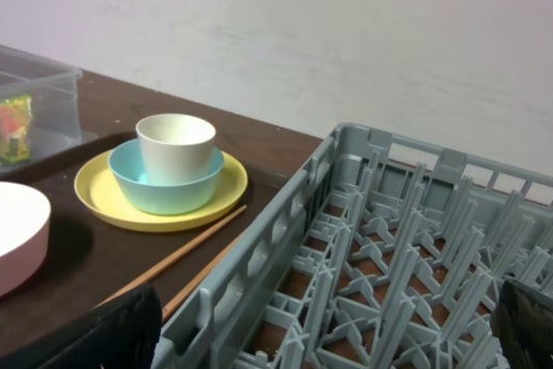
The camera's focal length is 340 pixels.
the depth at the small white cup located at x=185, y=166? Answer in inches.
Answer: The estimated depth of the small white cup located at x=185, y=166 from the camera is 13.5 in.
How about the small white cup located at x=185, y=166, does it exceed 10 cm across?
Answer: no
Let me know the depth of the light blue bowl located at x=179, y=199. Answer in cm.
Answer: In this image, the depth of the light blue bowl located at x=179, y=199 is roughly 35.1 cm.
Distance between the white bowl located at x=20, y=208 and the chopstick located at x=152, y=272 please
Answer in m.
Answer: Measured in 3D, the distance from the white bowl located at x=20, y=208 to the chopstick located at x=152, y=272 is 0.128 m.
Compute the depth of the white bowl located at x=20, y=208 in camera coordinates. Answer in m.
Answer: The distance between the lens and the white bowl located at x=20, y=208 is 0.294 m.
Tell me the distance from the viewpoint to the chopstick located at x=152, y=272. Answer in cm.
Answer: The chopstick located at x=152, y=272 appears at a camera distance of 29.6 cm.
